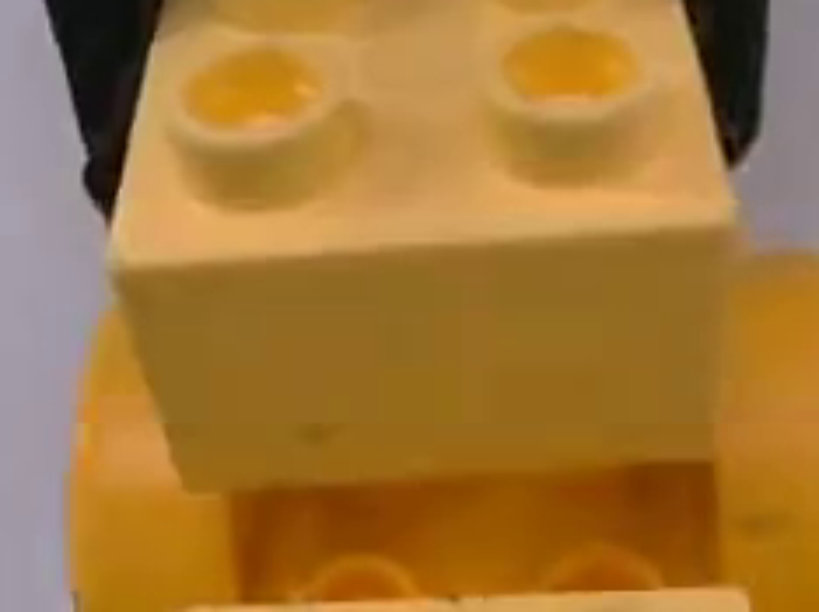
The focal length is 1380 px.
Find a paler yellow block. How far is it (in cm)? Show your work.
Position in the image: (425, 232)
Edges: (117, 204), (721, 161)
Size in pixels = √((721 − 117)² + (204 − 161)²) = 606 px
Actual size ≈ 3.5 cm
Distance from the camera = focal length × actual size / size in pixels = 1380 × 3.5 / 606 = 8.0 cm
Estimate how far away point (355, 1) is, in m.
0.09
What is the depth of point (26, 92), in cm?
17.5
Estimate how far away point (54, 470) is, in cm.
13.4
